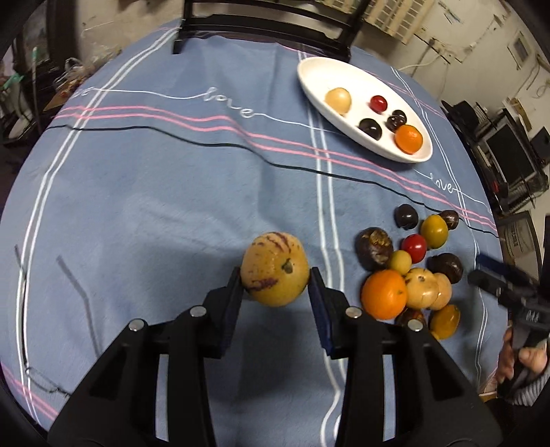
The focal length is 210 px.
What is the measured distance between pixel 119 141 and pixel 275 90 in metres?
0.209

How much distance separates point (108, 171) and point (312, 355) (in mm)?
239

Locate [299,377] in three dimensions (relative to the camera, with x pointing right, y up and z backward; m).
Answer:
(0.019, -0.121, -0.126)

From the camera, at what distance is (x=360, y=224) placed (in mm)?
204

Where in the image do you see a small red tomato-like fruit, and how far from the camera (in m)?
(414,247), 0.184 m

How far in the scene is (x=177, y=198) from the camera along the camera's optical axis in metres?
0.159

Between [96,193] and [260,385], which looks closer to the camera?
[260,385]

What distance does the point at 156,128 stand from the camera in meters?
0.179

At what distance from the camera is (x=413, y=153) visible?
26.6 cm

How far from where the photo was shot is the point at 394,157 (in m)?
0.227

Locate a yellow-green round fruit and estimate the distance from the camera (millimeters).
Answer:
(433, 230), 198 millimeters

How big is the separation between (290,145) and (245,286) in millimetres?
166

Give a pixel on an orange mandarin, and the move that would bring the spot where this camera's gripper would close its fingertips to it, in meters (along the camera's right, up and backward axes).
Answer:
[383, 293], offset (0.088, -0.026, -0.015)

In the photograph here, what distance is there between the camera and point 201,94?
0.215m

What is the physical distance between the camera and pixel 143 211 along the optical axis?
146mm

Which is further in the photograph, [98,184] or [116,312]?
[98,184]

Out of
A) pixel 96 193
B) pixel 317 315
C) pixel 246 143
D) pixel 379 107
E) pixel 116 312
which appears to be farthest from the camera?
pixel 379 107

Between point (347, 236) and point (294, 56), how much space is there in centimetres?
37.3

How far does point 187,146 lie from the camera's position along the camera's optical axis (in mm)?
181

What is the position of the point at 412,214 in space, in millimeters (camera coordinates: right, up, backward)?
(158, 5, -206)
